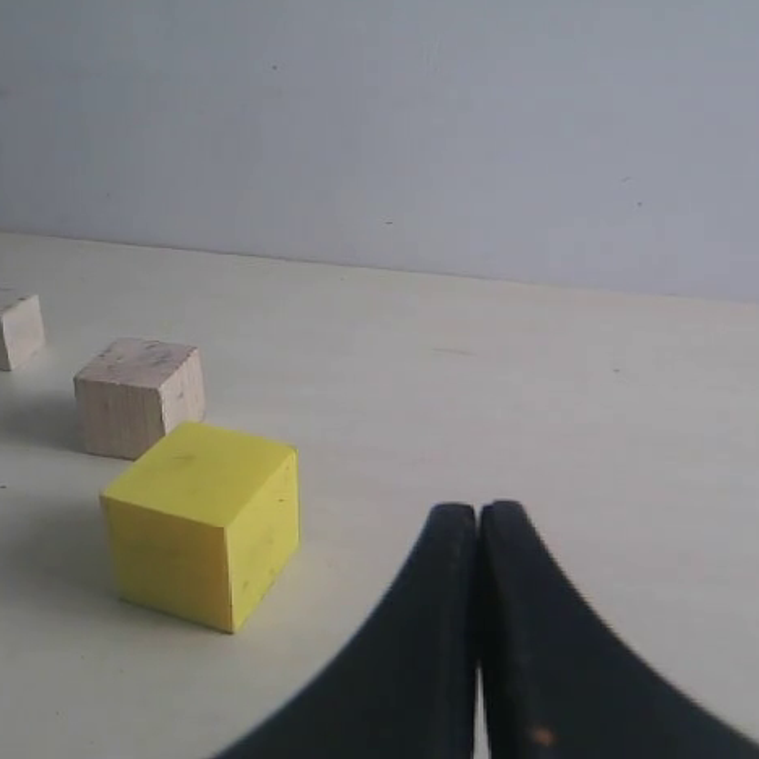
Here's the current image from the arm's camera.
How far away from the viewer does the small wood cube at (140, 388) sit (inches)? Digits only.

16.9

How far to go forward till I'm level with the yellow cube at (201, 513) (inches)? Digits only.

7.3

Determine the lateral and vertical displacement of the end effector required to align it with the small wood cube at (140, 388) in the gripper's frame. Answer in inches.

6.8 to the left; 4.0 down

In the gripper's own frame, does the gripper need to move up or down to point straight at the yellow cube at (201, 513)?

down

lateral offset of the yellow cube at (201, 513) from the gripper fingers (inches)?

4.3 to the left

